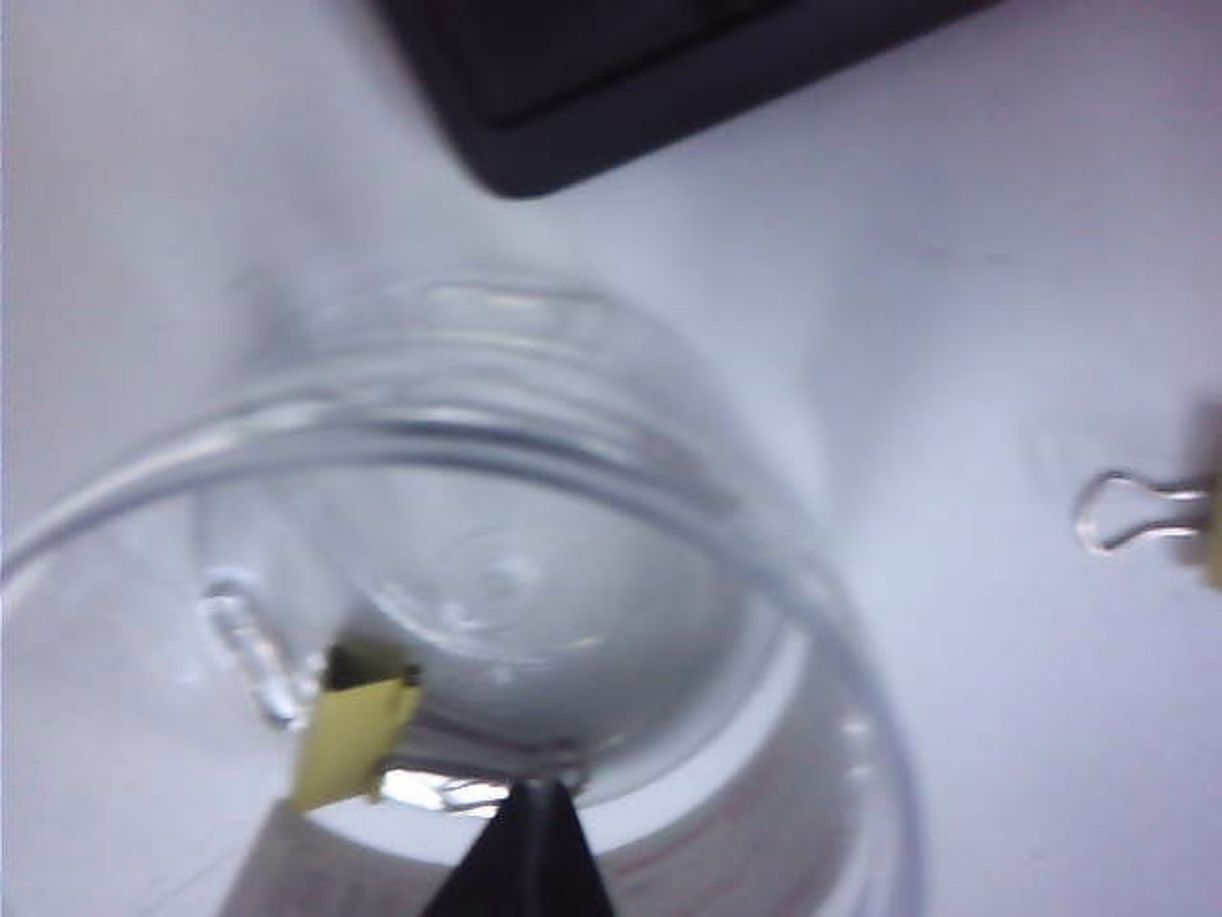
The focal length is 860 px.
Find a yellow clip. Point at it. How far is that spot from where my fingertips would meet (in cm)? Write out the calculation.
Where the fingertips would meet: at (542, 808), depth ≈ 9.5 cm
Yellow clip: at (367, 702), depth ≈ 13.4 cm
Ahead = object depth - fingertip depth = 13.4 - 9.5 = 3.9 cm
Right of the fingertips ≈ -3.1 cm
Down from the fingertips ≈ -0.1 cm
Straight-line distance = √(ahead² + right² + down²) = √(3.9² + (-3.1)² + (-0.1)²) = 5.0 cm
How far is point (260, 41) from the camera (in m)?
0.112
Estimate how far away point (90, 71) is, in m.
0.113
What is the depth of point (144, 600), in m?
0.141
